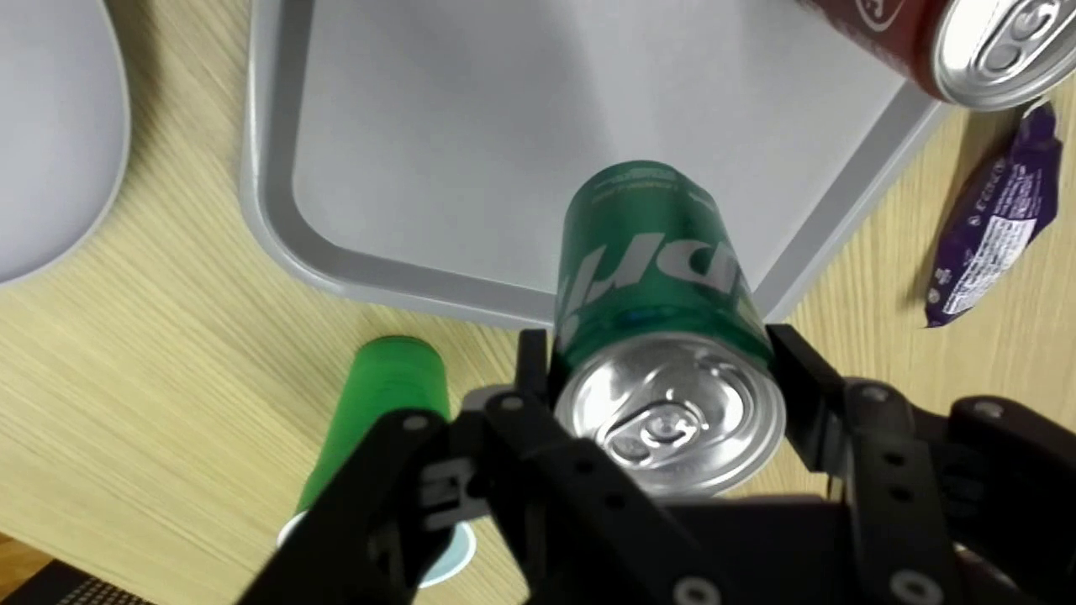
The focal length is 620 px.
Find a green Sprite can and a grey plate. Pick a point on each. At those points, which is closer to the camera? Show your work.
Green Sprite can: at (670, 396), depth ≈ 14.3 cm
Grey plate: at (442, 110), depth ≈ 28.1 cm
Depths: 14.3 < 28.1
Closer: green Sprite can
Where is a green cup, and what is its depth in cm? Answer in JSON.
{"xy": [398, 381], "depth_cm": 33.0}
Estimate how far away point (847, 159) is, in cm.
31.6
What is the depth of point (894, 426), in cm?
11.6
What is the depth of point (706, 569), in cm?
7.4
